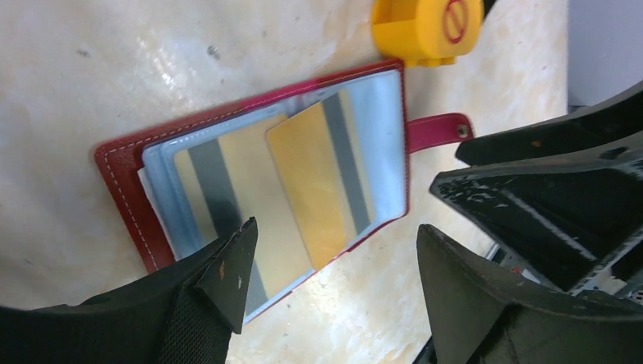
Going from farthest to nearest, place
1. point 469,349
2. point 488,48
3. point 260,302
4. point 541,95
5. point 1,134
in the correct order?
point 541,95 → point 488,48 → point 260,302 → point 1,134 → point 469,349

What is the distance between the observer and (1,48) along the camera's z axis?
10.6 centimetres

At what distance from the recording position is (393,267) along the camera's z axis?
0.263 metres

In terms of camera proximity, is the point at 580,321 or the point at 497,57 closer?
the point at 580,321

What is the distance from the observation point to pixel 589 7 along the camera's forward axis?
1.327 ft

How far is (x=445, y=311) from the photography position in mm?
109

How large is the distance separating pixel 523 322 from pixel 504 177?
11.3 centimetres

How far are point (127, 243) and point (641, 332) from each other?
15.0 centimetres

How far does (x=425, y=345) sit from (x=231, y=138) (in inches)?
11.11

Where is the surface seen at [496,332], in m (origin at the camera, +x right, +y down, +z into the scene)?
(0.038, 0.032, 0.074)

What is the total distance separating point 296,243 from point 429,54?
0.120 meters

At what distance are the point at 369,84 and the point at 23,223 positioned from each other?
0.516 ft

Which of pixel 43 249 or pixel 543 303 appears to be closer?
pixel 543 303

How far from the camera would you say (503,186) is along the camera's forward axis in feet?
0.536

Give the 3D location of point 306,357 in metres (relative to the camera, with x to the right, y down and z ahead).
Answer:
(-0.009, 0.110, 0.221)

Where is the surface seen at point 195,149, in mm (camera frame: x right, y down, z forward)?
(-48, -12, 137)

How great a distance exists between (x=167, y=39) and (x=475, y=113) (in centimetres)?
24.3

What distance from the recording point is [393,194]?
0.732ft

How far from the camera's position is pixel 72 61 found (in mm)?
117

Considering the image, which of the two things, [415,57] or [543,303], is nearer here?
[543,303]

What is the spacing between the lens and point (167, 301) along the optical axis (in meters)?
0.075

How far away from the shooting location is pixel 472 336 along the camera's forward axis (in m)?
0.087

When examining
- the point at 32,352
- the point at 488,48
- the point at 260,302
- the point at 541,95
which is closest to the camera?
the point at 32,352
